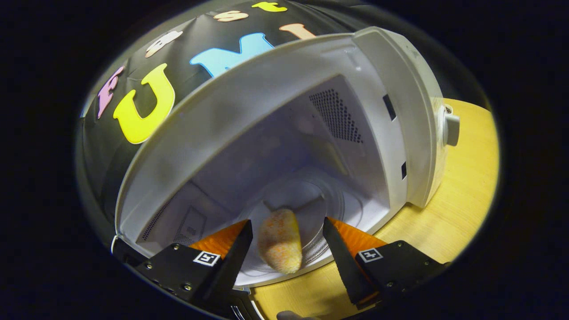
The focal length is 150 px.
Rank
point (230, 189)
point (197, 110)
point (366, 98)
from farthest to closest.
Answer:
point (230, 189)
point (366, 98)
point (197, 110)

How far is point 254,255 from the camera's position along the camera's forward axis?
16.0cm

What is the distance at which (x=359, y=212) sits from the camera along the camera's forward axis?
15.5cm

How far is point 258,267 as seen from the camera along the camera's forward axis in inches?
5.71

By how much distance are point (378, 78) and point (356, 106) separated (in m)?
0.032

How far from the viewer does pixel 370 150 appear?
0.102m

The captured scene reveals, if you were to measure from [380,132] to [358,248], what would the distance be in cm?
9.7

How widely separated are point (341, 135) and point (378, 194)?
89 millimetres

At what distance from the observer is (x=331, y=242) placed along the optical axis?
0.350 feet

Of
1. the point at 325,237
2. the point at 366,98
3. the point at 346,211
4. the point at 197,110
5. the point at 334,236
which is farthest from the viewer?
the point at 346,211

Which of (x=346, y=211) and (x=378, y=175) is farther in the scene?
(x=346, y=211)

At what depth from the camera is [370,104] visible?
7.5 cm

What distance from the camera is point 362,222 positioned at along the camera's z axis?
5.62 inches

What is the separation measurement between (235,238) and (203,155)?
88 mm

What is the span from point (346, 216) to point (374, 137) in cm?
12.6

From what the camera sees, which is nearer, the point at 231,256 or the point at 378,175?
the point at 231,256

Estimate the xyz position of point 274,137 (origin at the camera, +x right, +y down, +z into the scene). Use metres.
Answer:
(-0.025, -0.063, 0.303)

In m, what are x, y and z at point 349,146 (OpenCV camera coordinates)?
(0.061, -0.019, 0.127)

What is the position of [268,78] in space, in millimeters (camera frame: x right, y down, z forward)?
(-8, -43, 53)

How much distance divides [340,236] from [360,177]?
8.3cm

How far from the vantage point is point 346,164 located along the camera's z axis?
0.160 m

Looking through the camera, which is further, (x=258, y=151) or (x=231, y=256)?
(x=258, y=151)

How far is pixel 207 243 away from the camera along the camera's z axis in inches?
3.32
